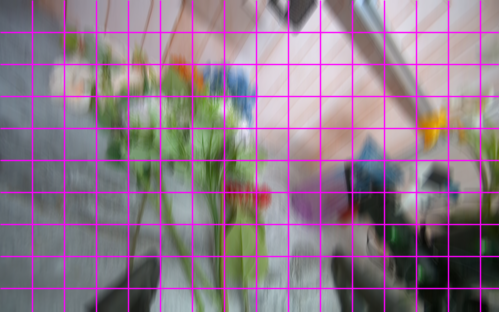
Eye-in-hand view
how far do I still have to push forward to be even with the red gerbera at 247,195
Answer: Along the tool axis, the red gerbera at 247,195 sits beyond the tool tip by 16.8 centimeters.
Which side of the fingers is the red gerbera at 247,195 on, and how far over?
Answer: The horizontal offset in the image from the tool tip to the red gerbera at 247,195 is 0.8 centimeters right.
